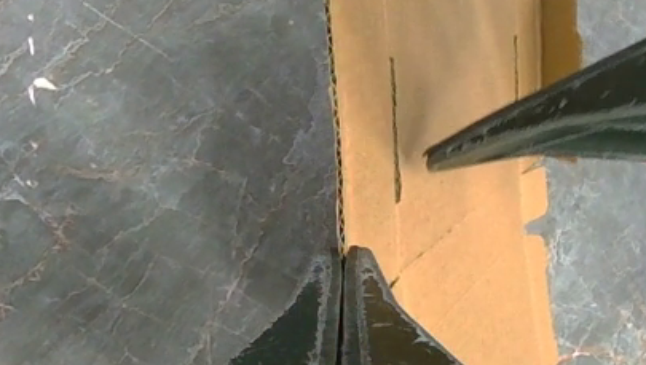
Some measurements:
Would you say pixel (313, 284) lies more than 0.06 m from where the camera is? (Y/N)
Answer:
Y
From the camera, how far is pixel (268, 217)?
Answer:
29.8 cm
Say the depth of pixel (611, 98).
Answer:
14.4 cm
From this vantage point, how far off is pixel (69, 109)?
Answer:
27.7 cm
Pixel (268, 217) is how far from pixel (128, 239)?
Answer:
6.0 cm
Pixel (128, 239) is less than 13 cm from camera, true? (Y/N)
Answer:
N
